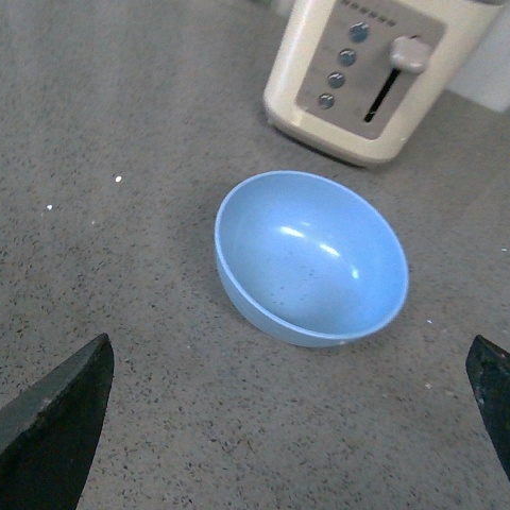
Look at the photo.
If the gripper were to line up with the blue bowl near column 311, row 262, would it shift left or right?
Right.
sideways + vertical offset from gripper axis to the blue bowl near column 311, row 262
Right by 4.4 cm / down by 10.0 cm.
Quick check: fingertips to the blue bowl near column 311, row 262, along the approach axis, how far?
Roughly 21.4 cm.
